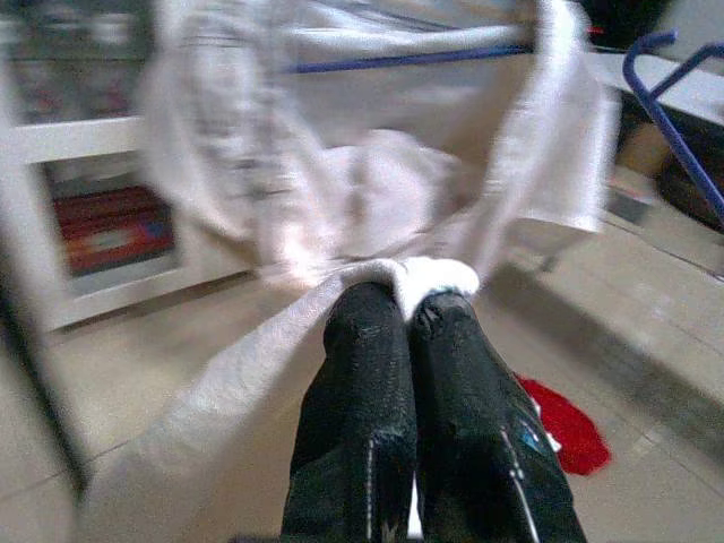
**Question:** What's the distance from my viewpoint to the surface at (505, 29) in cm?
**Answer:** Around 40.7 centimeters.

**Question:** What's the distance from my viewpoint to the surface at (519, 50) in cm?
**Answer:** Around 40.4 centimeters.

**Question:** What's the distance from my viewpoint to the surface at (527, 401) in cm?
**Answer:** Around 6.6 centimeters.

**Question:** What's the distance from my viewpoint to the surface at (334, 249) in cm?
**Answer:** Around 48.9 centimeters.

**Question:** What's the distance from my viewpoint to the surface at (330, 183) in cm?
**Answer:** Around 46.0 centimeters.

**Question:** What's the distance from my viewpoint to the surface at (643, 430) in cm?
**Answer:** Around 115.1 centimeters.

